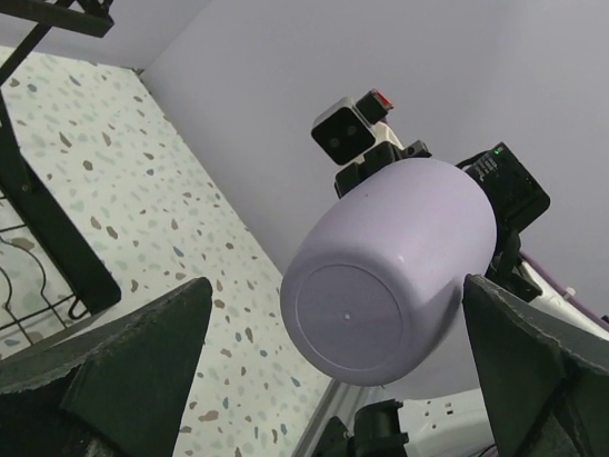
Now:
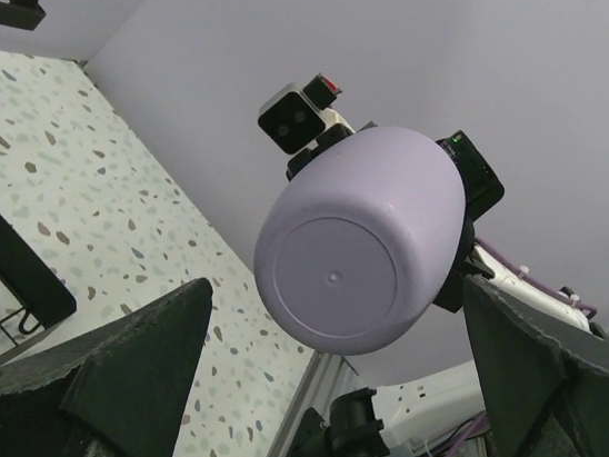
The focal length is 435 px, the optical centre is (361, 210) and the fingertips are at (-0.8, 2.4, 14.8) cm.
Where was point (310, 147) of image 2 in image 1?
[358, 161]
